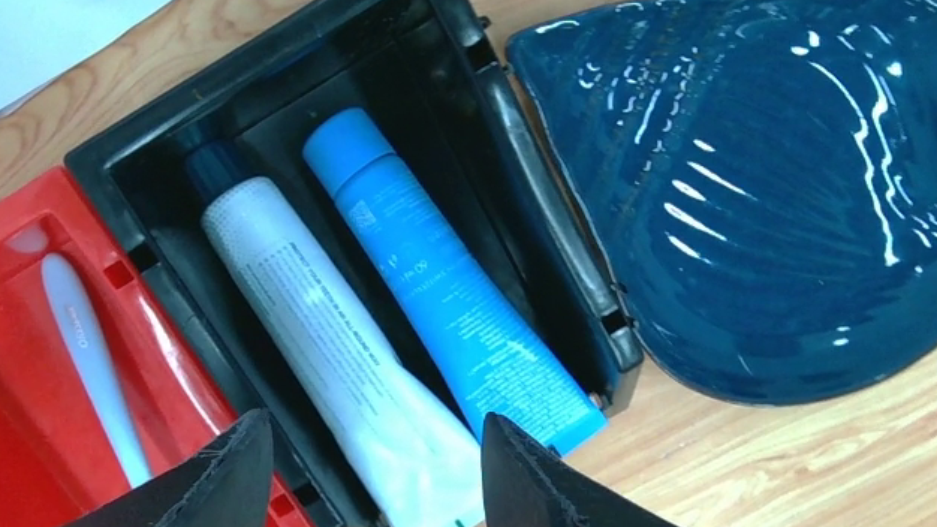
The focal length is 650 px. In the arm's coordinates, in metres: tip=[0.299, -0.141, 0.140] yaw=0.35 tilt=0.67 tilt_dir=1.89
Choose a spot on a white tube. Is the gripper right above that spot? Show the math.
White tube: at (410, 448)
Where the gripper would land: (369, 342)
Gap right in the picture: about 0.016 m
Gap up in the picture: about -0.039 m
Picture right, in the arm's axes = (cos(yaw), sin(yaw)) = (cos(0.35), sin(0.35)) = (0.939, 0.343)
Picture up, in the arm's axes = (-sin(yaw), cos(yaw)) = (-0.343, 0.939)
Move = gap right * picture right + gap up * picture up = 0.016 * (0.939, 0.343) + (-0.039) * (-0.343, 0.939) = (0.028, -0.031) m
Goal = tip + move = (0.299, -0.141) + (0.028, -0.031) = (0.327, -0.172) m
Length of the move = sqrt(0.028^2 + (-0.031)^2) = 0.042 m
Lined up (within 0.02 m)? 0.042 >= 0.02, so no
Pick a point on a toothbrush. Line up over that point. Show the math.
Toothbrush: at (63, 286)
Where the gripper would land: (369, 342)
Gap right in the picture: about -0.120 m
Gap up in the picture: about 0.014 m
Picture right, in the arm's axes = (cos(yaw), sin(yaw)) = (cos(0.35), sin(0.35)) = (0.939, 0.343)
Picture up, in the arm's axes = (-sin(yaw), cos(yaw)) = (-0.343, 0.939)
Move = gap right * picture right + gap up * picture up = -0.120 * (0.939, 0.343) + 0.014 * (-0.343, 0.939) = (-0.117, -0.028) m
Goal = tip + move = (0.299, -0.141) + (-0.117, -0.028) = (0.182, -0.169) m
Length of the move = sqrt((-0.117)^2 + (-0.028)^2) = 0.120 m
Already lined up (within 0.02 m)? 0.120 >= 0.02, so no
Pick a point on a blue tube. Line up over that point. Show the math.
Blue tube: at (508, 378)
Where the gripper would land: (369, 342)
Gap right in the picture: about 0.051 m
Gap up in the picture: about -0.013 m
Picture right, in the arm's axes = (cos(yaw), sin(yaw)) = (cos(0.35), sin(0.35)) = (0.939, 0.343)
Picture up, in the arm's axes = (-sin(yaw), cos(yaw)) = (-0.343, 0.939)
Move = gap right * picture right + gap up * picture up = 0.051 * (0.939, 0.343) + (-0.013) * (-0.343, 0.939) = (0.052, 0.005) m
Goal = tip + move = (0.299, -0.141) + (0.052, 0.005) = (0.351, -0.136) m
Length of the move = sqrt(0.052^2 + 0.005^2) = 0.052 m
Already lined up (within 0.02 m)? 0.052 >= 0.02, so no
